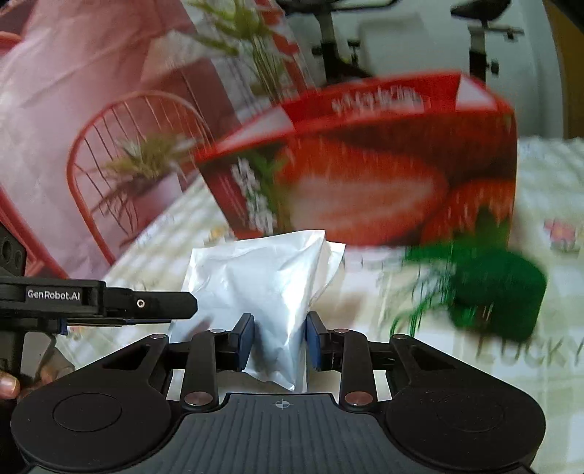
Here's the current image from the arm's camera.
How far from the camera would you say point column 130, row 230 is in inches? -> 24.4
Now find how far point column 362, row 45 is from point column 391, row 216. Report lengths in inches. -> 49.3
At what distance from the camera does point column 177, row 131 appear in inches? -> 25.2
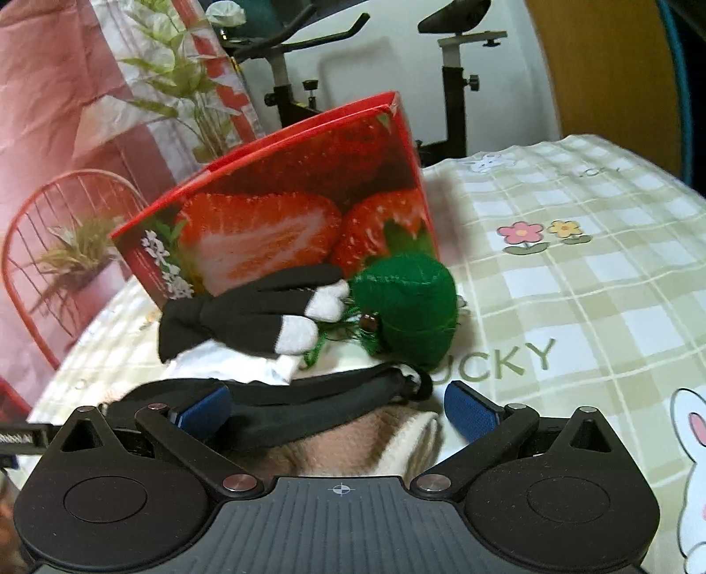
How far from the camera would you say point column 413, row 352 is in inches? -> 6.7
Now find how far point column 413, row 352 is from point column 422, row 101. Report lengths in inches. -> 47.9
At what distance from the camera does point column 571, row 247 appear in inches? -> 7.8
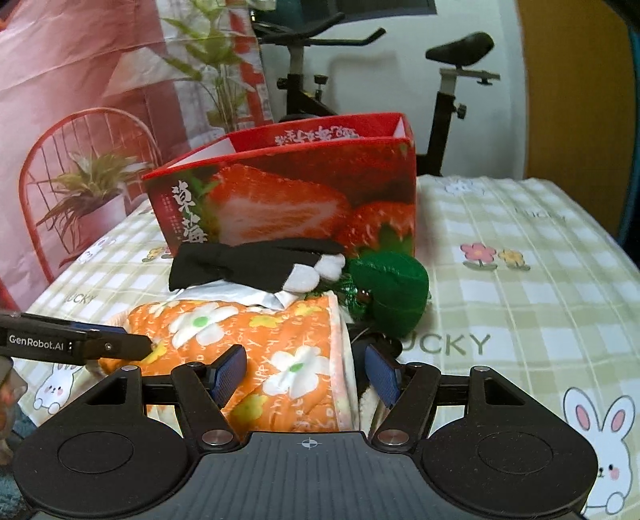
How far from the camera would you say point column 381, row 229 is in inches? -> 10.7
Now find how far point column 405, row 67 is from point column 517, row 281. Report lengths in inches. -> 46.6
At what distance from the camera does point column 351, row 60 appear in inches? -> 41.9
